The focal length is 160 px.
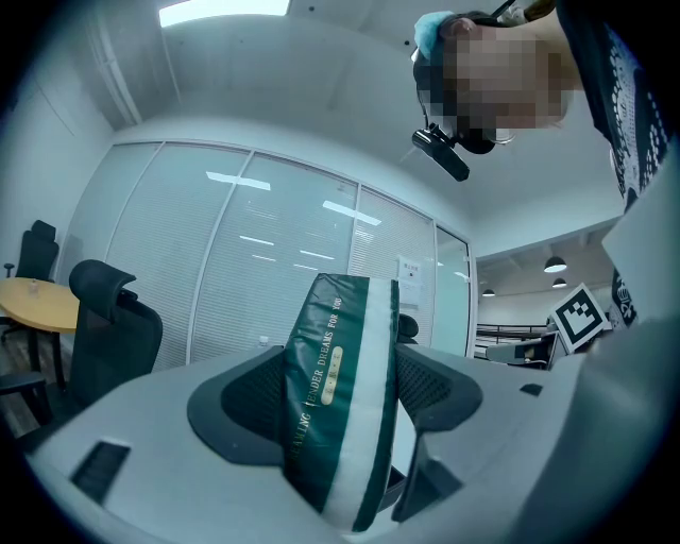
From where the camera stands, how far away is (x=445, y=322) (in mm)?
1663

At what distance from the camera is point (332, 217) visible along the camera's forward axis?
136.5 centimetres

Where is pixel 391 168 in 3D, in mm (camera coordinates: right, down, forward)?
(687, -1301, 1768)

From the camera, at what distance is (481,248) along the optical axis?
2016 mm

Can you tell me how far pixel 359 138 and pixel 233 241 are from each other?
1.916 m

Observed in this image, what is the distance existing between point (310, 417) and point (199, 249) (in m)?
1.373

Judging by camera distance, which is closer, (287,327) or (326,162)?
(287,327)

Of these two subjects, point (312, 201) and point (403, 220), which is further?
point (403, 220)

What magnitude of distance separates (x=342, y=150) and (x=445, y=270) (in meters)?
1.905

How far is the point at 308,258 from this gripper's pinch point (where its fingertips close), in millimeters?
1156

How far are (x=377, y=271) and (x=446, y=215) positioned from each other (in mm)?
1574

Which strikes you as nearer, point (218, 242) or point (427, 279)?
point (218, 242)

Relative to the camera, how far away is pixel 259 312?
1047 millimetres

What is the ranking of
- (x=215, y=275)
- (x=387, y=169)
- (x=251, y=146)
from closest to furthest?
(x=215, y=275) < (x=251, y=146) < (x=387, y=169)

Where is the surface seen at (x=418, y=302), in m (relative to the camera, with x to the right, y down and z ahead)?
(0.828, 0.321, 1.523)

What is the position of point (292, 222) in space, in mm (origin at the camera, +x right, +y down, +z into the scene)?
(-359, -392, 1239)

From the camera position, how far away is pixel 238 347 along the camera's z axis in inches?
37.50

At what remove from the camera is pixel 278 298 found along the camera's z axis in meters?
1.110

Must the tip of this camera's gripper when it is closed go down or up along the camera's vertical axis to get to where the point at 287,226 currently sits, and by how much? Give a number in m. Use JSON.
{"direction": "up", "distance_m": 0.405}

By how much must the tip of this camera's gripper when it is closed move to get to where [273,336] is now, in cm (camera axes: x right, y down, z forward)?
(-45.9, 41.1, 93.8)

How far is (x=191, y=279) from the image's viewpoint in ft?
3.007

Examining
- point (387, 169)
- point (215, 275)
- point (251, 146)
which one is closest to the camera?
point (215, 275)

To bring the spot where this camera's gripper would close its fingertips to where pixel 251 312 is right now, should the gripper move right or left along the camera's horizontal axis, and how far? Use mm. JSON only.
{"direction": "left", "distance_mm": 610}

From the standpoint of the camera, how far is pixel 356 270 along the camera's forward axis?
4.431 feet

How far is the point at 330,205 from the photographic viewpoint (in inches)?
54.45

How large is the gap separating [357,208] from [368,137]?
121.8cm

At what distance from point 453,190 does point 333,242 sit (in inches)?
95.94
